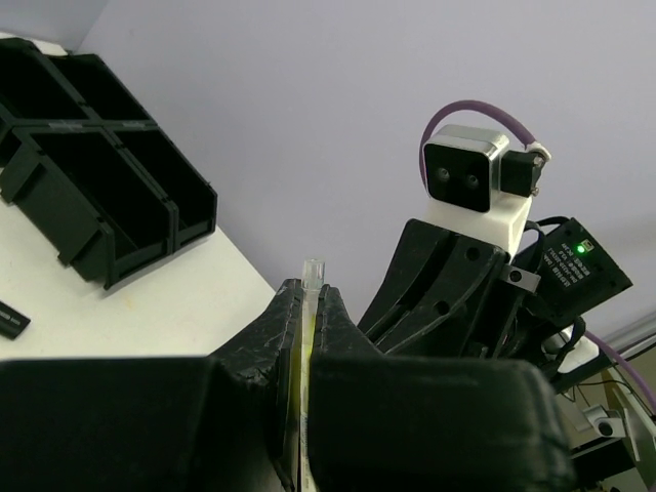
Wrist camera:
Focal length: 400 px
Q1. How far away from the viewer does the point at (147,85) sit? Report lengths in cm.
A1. 72.2

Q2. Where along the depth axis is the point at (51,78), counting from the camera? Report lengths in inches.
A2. 19.4

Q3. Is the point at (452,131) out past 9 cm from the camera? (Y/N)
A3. Y

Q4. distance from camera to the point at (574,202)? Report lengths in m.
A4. 0.628

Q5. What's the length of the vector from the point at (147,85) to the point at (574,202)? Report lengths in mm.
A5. 755

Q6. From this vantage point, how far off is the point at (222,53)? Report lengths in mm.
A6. 677

